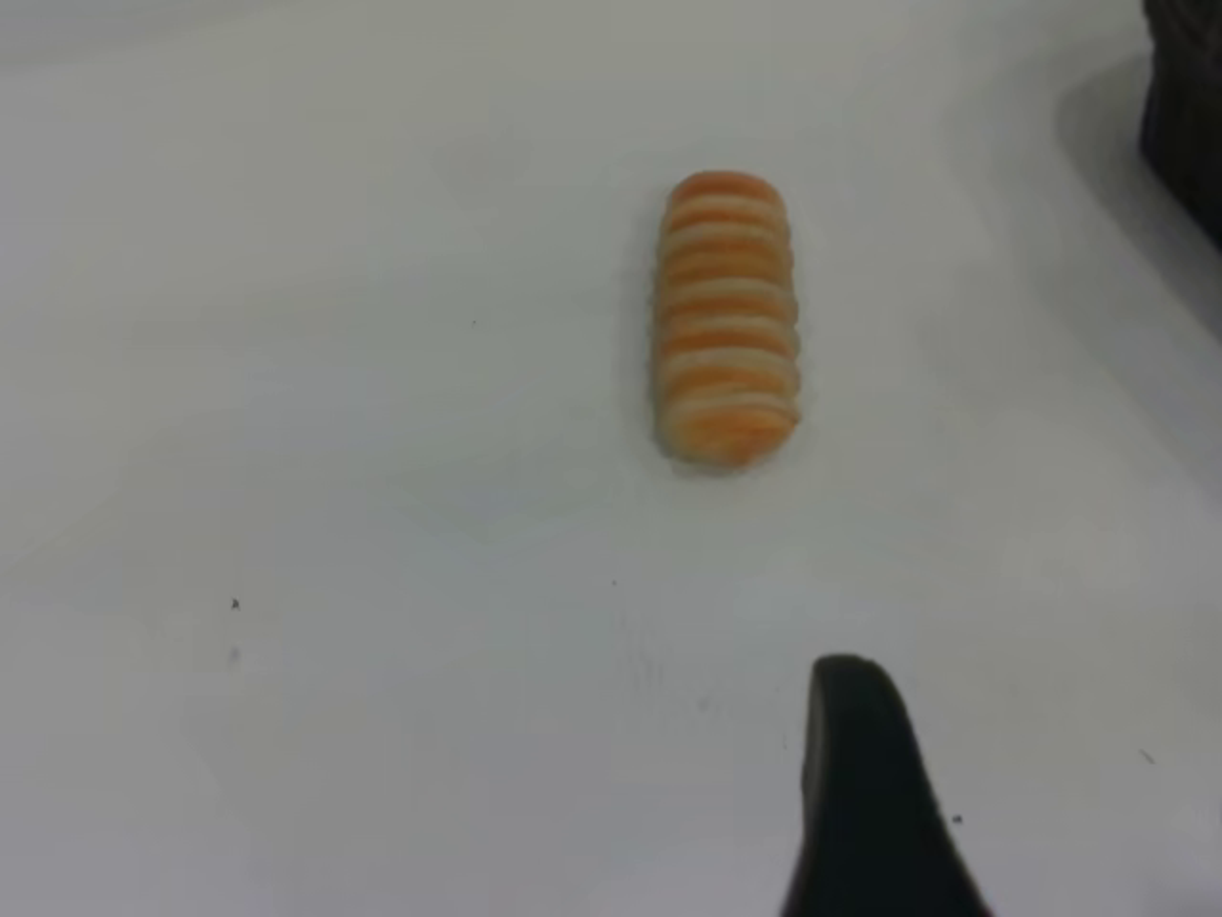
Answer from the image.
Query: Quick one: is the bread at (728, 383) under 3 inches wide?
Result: Yes
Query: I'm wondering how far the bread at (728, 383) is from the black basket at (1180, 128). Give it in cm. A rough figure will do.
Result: It's about 27 centimetres.
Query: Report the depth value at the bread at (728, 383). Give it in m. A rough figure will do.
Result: It's roughly 0.50 metres from the lens.
